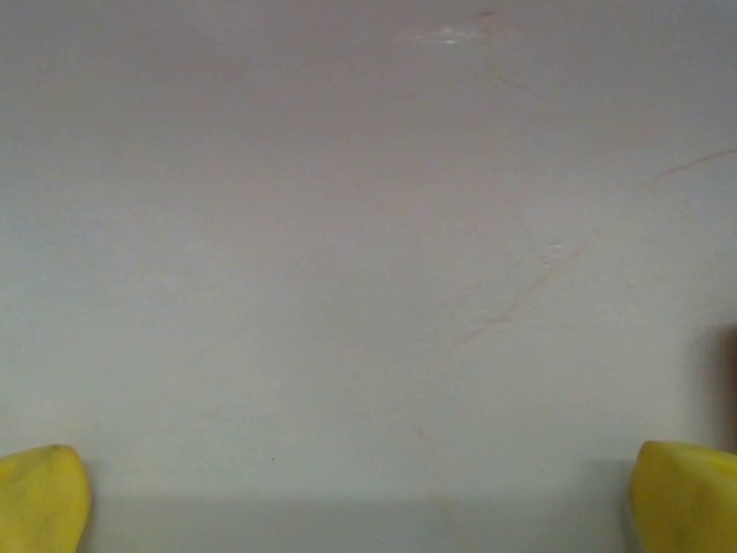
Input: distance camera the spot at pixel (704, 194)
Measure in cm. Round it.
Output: 10 centimetres
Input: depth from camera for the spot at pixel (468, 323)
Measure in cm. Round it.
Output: 10 centimetres
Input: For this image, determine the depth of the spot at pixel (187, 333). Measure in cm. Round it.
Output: 10 centimetres
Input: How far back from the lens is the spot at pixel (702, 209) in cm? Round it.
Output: 10 centimetres
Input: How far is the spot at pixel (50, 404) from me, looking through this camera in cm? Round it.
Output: 10 centimetres
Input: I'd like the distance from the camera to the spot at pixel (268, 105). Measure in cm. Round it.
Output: 10 centimetres
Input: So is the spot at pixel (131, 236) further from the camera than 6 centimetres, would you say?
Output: yes
